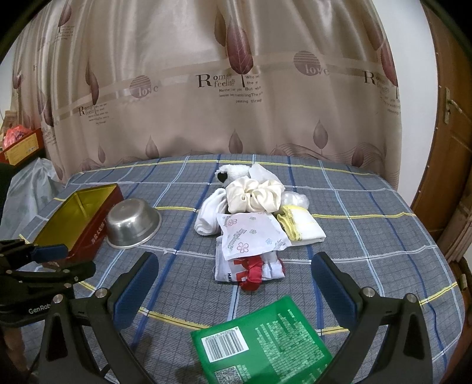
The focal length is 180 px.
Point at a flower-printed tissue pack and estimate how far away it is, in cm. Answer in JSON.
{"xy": [253, 234], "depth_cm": 21.8}
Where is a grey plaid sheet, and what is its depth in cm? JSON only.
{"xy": [376, 240], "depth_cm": 25.4}
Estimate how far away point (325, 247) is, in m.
0.260
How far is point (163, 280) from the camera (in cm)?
22.0
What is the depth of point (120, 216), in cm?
28.3
